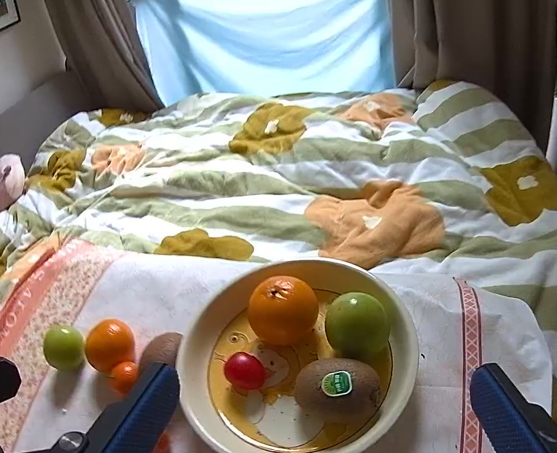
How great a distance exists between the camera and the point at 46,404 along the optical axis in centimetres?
29.9

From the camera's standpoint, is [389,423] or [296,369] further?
[296,369]

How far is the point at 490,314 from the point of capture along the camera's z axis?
0.869 ft

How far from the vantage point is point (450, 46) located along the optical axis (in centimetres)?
88.3

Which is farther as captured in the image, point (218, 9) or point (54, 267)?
point (218, 9)

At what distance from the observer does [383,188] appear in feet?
2.380

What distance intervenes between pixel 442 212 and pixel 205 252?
477 millimetres

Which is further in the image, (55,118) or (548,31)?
(55,118)

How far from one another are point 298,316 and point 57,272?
0.431 metres

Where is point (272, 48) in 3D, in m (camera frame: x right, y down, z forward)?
(-0.046, -0.775, 1.377)

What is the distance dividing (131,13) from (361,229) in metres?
1.483

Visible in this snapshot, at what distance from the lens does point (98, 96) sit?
1531mm

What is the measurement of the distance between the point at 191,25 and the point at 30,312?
1.420m

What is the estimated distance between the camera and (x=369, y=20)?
118.2cm

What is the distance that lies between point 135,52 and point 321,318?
1613mm

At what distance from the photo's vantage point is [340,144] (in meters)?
0.809

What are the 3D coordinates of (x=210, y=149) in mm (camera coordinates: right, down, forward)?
(-209, -235, 1025)

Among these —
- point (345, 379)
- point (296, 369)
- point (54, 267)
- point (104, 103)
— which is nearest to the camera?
point (345, 379)

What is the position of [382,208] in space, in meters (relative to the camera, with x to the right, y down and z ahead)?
(0.214, -0.040, 0.698)

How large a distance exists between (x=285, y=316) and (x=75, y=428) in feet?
0.849

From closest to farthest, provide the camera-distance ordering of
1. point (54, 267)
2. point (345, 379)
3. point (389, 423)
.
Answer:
point (389, 423)
point (345, 379)
point (54, 267)

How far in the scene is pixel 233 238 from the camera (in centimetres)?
71.5

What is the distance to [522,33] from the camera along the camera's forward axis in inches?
32.57
